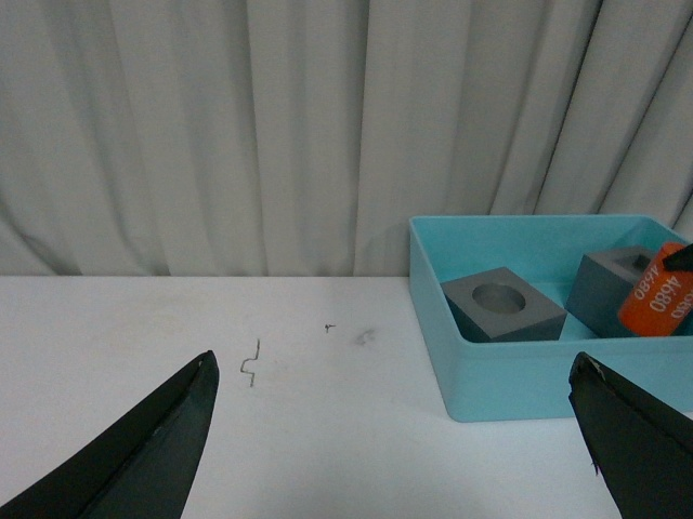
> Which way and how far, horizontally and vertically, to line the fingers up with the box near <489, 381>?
The offset is 4.4 in to the right and 7.7 in down.
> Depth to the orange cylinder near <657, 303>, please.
Close to 15.6 in.
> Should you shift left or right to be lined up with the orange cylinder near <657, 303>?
My answer: right.
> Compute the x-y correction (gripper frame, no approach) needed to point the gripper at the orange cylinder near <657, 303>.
To center the orange cylinder near <657, 303> on the tool axis, the gripper moves 11.0 in to the right and 6.3 in down.
